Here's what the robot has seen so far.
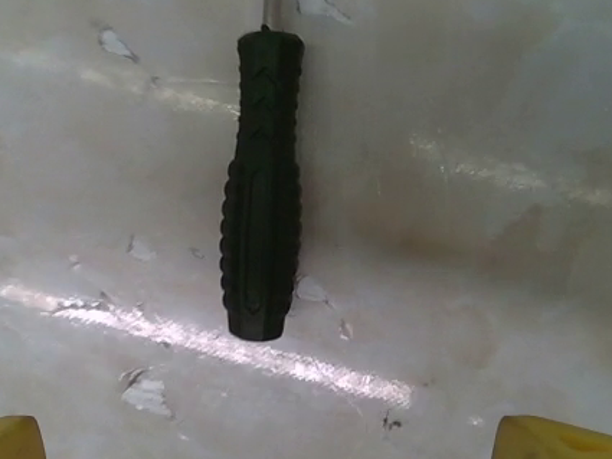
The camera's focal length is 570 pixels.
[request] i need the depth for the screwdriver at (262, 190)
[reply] About 5.3 in from the camera.
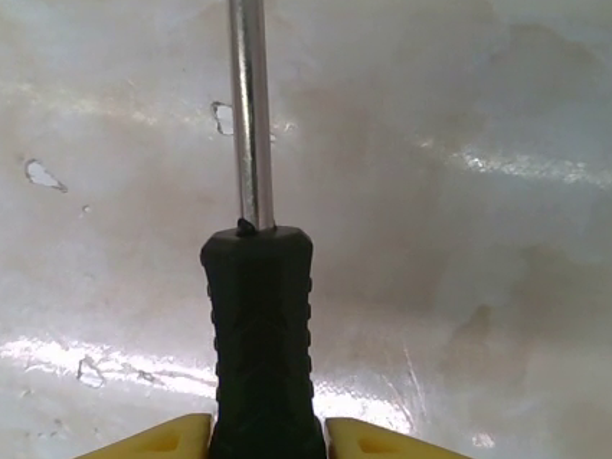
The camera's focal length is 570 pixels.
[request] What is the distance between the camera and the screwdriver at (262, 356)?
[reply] Somewhere near 3.0 in.
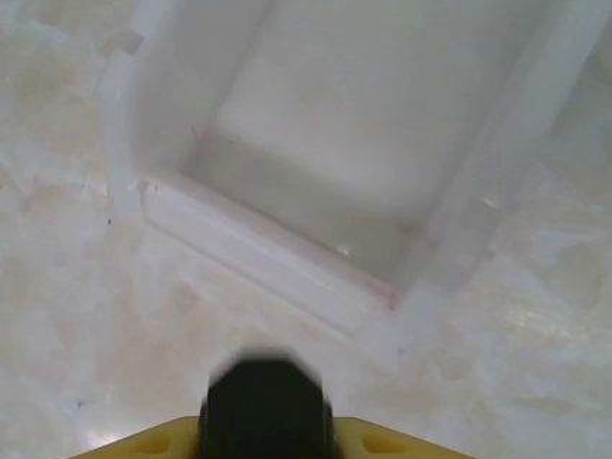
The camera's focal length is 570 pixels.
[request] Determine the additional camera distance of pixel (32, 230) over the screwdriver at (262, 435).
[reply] 6.9 in more distance.
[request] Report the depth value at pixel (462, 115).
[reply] Its depth is about 9.0 in.
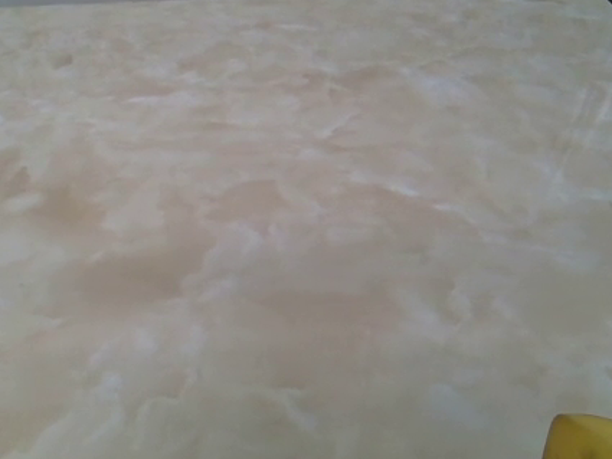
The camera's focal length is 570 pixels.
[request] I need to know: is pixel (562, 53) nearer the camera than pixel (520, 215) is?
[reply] No
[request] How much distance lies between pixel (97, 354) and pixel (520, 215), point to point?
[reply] About 7.4 in.
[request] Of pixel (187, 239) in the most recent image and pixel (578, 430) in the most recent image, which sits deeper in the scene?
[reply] Pixel (187, 239) in the most recent image is deeper.
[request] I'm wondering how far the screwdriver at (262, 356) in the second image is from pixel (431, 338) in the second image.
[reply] My estimate is 3.0 in.
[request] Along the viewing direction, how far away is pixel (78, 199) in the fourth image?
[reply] 10.1 in, roughly.
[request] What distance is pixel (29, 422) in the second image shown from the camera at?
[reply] 6.0 in from the camera.
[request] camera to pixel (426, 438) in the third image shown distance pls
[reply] Estimated at 9.1 in.
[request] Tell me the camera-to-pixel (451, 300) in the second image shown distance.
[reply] The camera is 5.5 in from pixel (451, 300) in the second image shown.
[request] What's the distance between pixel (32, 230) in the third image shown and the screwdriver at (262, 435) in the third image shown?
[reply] Just about 8.4 in.
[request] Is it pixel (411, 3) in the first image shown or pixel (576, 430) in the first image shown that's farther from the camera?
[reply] Pixel (411, 3) in the first image shown is deeper.
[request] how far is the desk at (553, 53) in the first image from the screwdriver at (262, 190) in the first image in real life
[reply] Somewhere around 3.0 in.
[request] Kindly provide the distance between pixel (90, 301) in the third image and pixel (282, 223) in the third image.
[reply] It's about 3.7 in.
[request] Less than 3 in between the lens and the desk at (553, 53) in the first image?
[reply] No
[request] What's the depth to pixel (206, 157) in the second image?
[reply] Looks like 5.4 in.
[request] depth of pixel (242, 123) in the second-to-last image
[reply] Somewhere near 9.4 in.
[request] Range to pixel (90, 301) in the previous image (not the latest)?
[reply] It's about 9.7 in away.
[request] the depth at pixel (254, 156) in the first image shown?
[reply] Depth: 5.3 in.
